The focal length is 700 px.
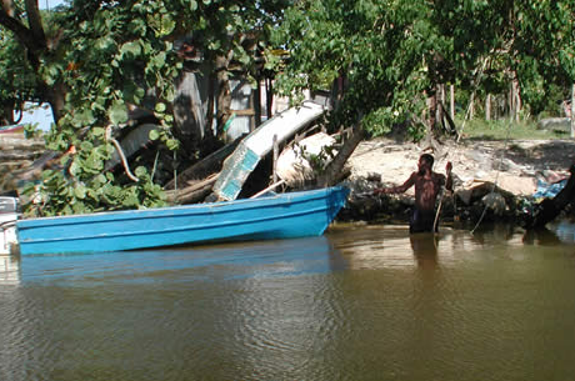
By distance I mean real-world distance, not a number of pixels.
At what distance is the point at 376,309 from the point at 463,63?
5906mm

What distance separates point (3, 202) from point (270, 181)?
18.4ft

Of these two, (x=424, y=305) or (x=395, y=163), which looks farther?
(x=395, y=163)

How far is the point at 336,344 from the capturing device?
204 inches

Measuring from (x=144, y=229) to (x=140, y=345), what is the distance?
20.1 feet

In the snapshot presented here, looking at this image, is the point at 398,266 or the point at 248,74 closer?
the point at 398,266

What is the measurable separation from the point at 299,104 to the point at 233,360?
779 centimetres

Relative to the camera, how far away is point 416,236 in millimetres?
11979

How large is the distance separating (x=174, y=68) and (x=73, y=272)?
5.18 metres

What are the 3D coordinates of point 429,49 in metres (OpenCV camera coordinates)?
(2.18, -2.17, 10.75)

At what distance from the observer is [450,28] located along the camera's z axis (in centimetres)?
1079

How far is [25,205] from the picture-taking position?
14.1 metres

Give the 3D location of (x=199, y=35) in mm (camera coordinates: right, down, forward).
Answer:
(-1712, -3011, 13669)

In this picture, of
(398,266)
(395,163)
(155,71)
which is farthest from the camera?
(395,163)

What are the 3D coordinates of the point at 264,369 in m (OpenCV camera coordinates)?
(-0.15, 1.20, 4.66)

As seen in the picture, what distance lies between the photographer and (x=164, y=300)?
279 inches

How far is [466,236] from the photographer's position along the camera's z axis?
1197 centimetres

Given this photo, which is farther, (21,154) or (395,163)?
(21,154)

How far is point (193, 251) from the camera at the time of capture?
11.1 metres

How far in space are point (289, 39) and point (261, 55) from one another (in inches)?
283

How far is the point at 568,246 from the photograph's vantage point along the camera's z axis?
33.7 ft

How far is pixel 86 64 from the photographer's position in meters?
12.5

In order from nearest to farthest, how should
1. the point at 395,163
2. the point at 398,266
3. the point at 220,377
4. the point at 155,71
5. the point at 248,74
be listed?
the point at 220,377, the point at 398,266, the point at 155,71, the point at 248,74, the point at 395,163
